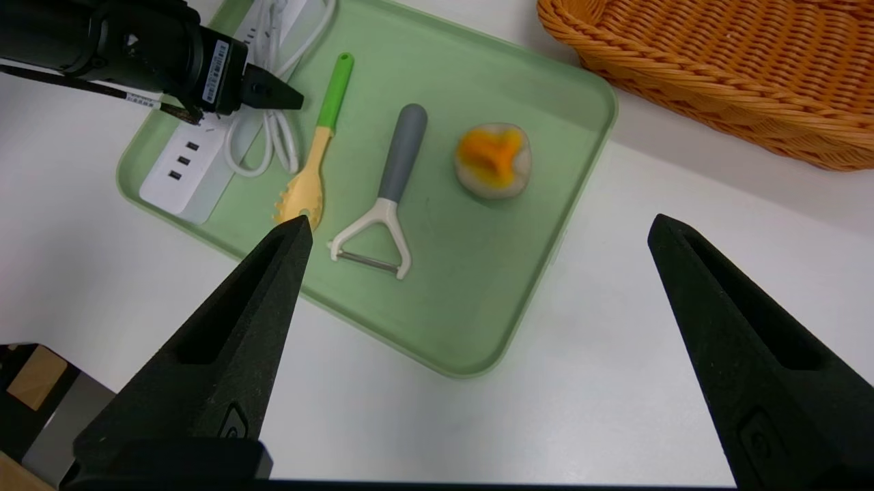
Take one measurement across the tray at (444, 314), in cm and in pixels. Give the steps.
Physical size: about 27.2 cm
Opposite edges: (351, 322), (483, 35)
Apparent size = sqrt((483 - 351)^2 + (322 - 35)^2) = 316 px
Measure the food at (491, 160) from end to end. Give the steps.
Physical size: about 5.7 cm
Opposite edges: (455, 160), (531, 160)
Apparent size = 531 - 455 = 76 px
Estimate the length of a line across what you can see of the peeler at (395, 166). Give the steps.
Physical size: about 13.7 cm
Opposite edges: (367, 264), (414, 103)
Apparent size = sqrt((414 - 367)^2 + (264 - 103)^2) = 168 px
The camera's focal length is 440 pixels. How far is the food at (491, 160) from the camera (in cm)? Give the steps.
Depth = focal length * physical size / apparent size = 440 * 5.7 / 76 = 33.0 cm
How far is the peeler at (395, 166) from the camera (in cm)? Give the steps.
Depth = focal length * physical size / apparent size = 440 * 13.7 / 168 = 35.9 cm
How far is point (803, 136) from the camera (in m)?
0.29
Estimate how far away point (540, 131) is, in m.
0.37
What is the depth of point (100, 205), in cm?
40.6
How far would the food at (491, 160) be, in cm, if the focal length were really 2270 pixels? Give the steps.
Depth = focal length * physical size / apparent size = 2270 * 5.7 / 76 = 170.2 cm
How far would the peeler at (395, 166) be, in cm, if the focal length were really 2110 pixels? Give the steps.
Depth = focal length * physical size / apparent size = 2110 * 13.7 / 168 = 172.1 cm
